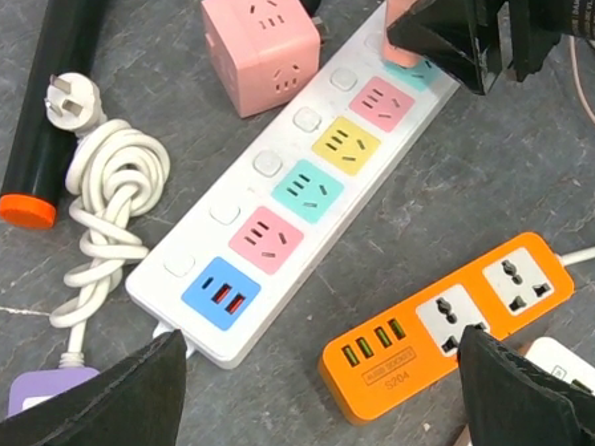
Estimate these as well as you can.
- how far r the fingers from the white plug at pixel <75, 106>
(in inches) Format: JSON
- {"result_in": 10.7}
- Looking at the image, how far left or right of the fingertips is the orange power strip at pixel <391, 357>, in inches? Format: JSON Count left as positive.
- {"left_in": -1.4}
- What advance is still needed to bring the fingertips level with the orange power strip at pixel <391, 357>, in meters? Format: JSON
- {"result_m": 0.089}
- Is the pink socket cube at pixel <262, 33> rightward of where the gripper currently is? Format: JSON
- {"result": false}
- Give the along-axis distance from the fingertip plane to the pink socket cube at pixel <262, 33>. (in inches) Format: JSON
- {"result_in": 10.5}
